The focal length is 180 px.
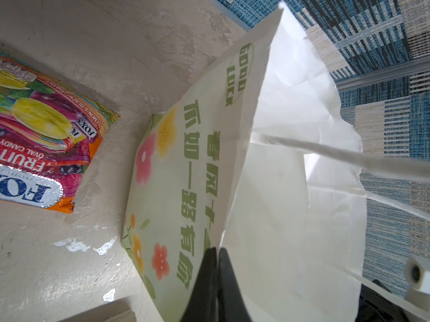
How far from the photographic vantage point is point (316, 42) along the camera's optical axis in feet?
1.752

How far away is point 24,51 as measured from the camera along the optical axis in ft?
0.711

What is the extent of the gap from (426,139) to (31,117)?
3.002 ft

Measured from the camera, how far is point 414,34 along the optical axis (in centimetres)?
47.4

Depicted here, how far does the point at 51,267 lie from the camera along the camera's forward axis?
9.36 inches

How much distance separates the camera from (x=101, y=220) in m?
0.270

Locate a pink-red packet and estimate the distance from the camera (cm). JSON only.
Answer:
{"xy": [29, 139], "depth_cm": 19.5}

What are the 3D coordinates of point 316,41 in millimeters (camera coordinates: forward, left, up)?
(528, -304, 335)

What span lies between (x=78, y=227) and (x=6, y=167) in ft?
0.353

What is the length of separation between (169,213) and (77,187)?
0.170m

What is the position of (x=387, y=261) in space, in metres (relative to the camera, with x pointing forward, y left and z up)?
(0.596, -0.564, -0.307)

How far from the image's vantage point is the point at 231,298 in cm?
6.4

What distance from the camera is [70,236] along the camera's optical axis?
0.249 metres

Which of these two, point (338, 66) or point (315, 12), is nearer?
point (315, 12)

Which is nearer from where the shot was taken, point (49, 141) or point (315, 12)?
point (49, 141)

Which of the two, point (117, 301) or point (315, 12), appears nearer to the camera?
point (117, 301)

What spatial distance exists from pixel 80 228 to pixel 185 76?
0.291m

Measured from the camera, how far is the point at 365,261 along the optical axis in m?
0.640
